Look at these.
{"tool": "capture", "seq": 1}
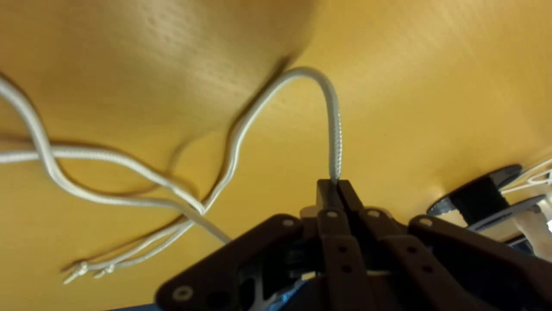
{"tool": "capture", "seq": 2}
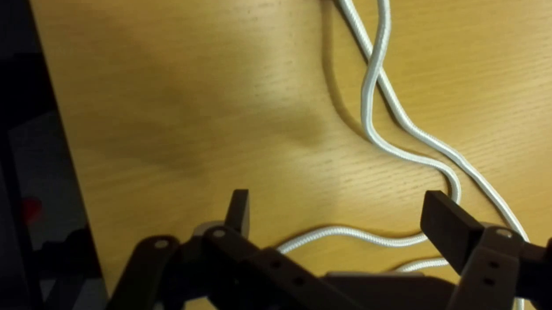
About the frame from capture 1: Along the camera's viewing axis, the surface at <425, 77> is 26.0 centimetres out.
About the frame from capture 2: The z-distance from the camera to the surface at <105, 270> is 19.6 centimetres.
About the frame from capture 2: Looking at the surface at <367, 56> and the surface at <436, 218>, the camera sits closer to the surface at <436, 218>.
